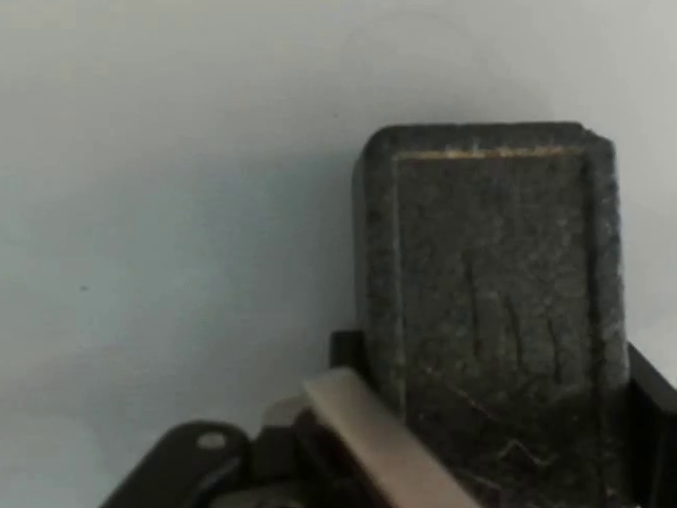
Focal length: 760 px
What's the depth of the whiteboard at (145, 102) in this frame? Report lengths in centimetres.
17.8 centimetres.
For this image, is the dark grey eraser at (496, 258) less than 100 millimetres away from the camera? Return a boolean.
False
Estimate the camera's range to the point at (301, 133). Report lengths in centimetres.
17.8 centimetres.
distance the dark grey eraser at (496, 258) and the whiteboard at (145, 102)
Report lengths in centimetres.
9.0 centimetres.
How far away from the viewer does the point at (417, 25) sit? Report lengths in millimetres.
181 millimetres.
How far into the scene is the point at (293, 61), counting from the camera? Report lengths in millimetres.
179 millimetres.
